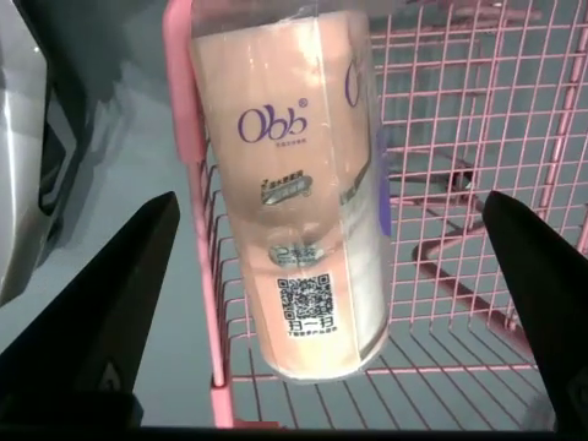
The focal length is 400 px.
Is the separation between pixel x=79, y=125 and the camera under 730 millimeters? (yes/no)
yes
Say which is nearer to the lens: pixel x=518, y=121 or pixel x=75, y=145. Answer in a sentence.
Between pixel x=518, y=121 and pixel x=75, y=145, the one that comes first in depth is pixel x=75, y=145.
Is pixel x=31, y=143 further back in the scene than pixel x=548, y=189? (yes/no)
no
